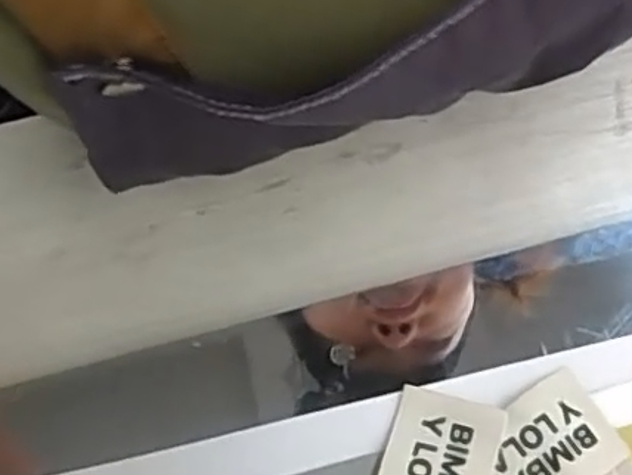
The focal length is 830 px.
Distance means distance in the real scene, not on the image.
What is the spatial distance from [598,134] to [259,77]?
0.167m

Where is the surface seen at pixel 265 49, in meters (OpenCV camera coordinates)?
(-0.015, -0.056, 0.254)

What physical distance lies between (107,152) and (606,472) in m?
0.205

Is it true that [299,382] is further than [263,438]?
Yes

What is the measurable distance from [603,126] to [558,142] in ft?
0.069

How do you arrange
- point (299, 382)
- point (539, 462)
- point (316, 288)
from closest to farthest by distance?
point (539, 462), point (316, 288), point (299, 382)

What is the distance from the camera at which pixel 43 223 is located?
0.367 meters

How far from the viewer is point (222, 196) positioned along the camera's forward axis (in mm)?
360

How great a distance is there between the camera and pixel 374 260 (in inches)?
13.68

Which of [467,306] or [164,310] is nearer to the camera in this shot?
[164,310]

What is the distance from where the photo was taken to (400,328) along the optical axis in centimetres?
61.1

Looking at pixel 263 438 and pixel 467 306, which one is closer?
pixel 263 438

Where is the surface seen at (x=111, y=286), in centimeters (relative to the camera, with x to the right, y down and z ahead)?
(-8.4, 2.1, 35.6)

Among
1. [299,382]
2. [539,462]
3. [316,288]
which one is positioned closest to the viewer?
[539,462]

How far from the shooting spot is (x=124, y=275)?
35.7cm

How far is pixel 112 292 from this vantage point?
1.168 feet

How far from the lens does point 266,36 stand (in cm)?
25.2

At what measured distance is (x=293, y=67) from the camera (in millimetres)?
259

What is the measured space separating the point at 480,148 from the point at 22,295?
0.659ft

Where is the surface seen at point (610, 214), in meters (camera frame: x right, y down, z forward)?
(0.125, -0.010, 0.338)

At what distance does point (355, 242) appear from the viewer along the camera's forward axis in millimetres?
350

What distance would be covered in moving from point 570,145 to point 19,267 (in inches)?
9.39

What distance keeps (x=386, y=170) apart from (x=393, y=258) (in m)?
0.040
